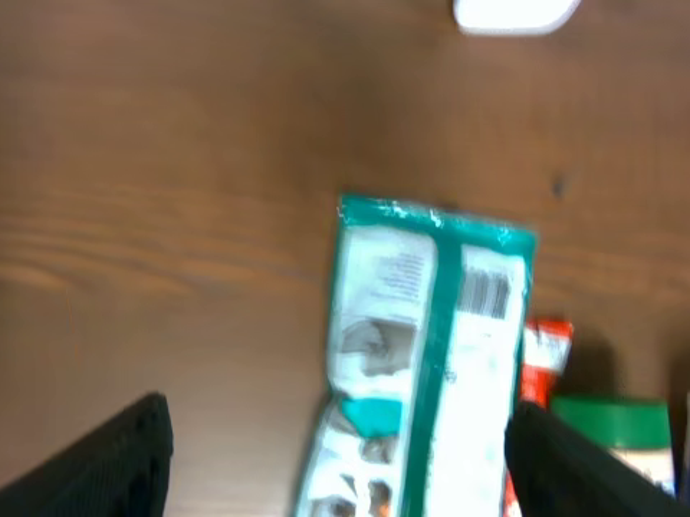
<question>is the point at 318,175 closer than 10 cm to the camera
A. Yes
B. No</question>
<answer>B</answer>
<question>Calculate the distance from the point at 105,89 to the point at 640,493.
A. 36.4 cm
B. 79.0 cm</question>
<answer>A</answer>
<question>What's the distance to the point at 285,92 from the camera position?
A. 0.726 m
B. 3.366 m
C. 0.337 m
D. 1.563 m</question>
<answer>C</answer>
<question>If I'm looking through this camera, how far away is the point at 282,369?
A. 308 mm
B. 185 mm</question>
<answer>A</answer>
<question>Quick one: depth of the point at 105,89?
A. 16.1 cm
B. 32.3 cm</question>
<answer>B</answer>
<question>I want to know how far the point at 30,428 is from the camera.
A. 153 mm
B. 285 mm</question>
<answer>B</answer>
